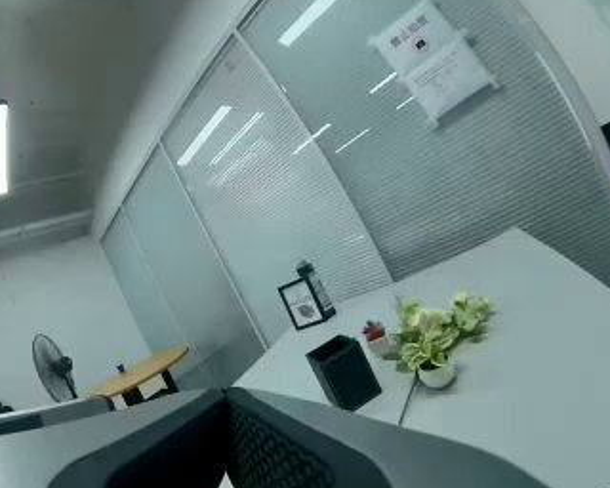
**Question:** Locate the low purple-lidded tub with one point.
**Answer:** can't see any low purple-lidded tub

